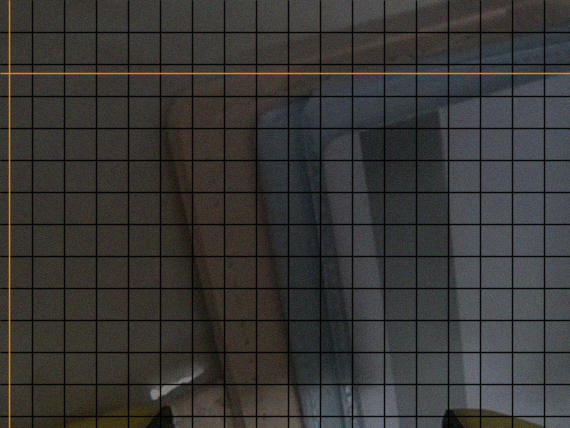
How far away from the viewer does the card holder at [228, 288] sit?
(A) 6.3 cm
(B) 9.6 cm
B
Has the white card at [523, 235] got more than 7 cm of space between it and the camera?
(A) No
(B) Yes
B
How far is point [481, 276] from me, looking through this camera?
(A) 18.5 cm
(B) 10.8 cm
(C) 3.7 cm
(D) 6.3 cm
B
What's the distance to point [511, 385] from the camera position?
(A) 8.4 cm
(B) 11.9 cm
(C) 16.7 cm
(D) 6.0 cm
B
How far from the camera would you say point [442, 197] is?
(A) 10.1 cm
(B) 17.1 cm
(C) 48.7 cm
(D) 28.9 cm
A
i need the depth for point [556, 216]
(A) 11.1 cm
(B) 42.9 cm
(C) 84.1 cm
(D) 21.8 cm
A
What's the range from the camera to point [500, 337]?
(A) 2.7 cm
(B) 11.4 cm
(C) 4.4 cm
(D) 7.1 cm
B
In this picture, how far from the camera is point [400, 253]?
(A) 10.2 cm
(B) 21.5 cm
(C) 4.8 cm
A
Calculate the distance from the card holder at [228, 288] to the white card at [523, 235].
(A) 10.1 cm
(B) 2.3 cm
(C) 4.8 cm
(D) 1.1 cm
C
